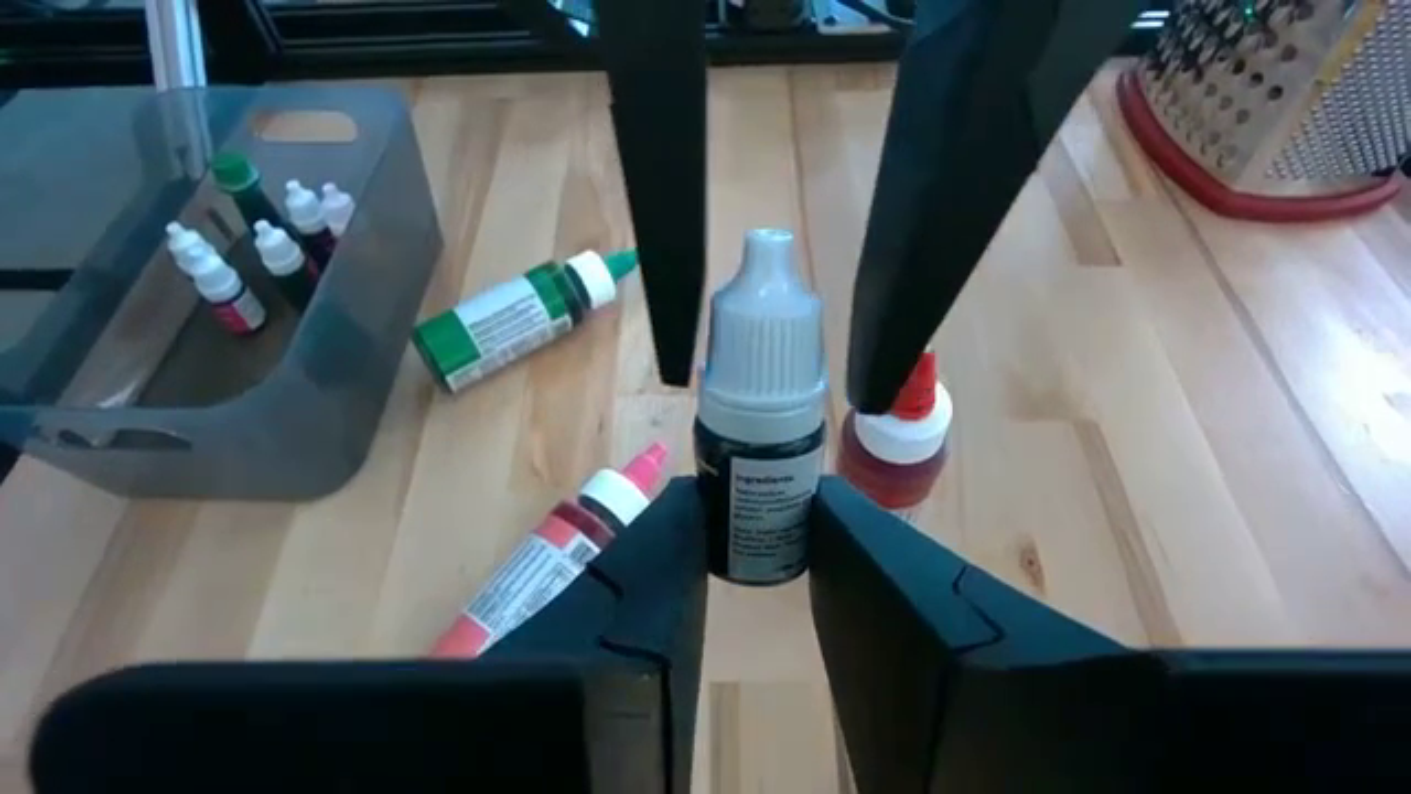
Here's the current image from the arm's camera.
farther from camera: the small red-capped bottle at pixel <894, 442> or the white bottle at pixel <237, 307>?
The white bottle
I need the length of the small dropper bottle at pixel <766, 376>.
0.048 m
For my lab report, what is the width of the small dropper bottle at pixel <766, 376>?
0.016 m
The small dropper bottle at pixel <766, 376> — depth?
0.090 m
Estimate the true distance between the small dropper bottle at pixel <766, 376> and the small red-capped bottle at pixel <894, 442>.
0.134 m
